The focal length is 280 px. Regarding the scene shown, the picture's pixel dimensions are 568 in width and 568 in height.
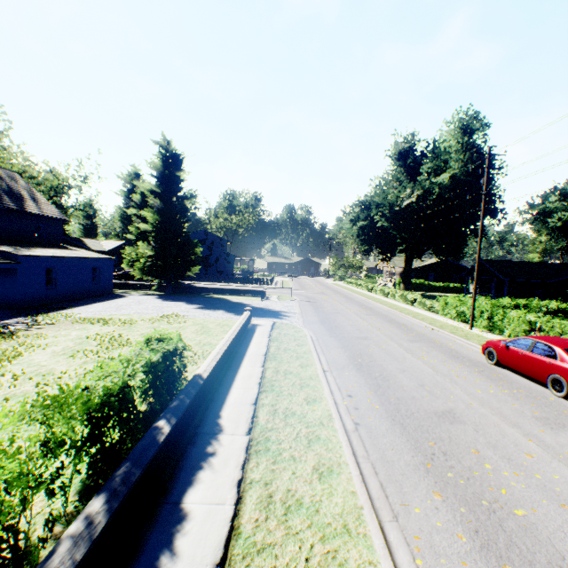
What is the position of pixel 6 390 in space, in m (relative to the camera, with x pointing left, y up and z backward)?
(7.47, -2.86, -7.65)

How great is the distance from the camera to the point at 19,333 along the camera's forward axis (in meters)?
12.9

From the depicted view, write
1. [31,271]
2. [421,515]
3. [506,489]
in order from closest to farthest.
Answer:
[421,515], [506,489], [31,271]

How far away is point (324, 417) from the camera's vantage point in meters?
6.96

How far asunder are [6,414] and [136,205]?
48.2m

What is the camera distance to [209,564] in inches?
137

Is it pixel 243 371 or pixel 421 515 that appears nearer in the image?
pixel 421 515

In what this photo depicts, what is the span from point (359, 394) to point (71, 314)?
1765 cm

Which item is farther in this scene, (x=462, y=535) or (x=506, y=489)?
(x=506, y=489)

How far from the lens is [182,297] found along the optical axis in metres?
27.5

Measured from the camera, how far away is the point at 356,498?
4574mm

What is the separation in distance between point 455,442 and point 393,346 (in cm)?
793

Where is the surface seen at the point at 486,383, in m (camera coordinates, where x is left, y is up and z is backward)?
(-7.13, -3.51, -9.98)

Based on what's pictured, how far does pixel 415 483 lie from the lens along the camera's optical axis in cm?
512

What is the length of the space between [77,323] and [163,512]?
14.6m

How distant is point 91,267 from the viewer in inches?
987

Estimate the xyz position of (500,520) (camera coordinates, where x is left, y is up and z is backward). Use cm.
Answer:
(-337, -369, -443)

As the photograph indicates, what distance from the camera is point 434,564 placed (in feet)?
12.2

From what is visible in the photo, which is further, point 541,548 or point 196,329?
point 196,329

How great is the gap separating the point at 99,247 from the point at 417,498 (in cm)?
6558

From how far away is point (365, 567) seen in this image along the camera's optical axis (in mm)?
3523

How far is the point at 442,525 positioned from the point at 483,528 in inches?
24.0

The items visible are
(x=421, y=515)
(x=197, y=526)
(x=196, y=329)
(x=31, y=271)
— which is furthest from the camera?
(x=31, y=271)
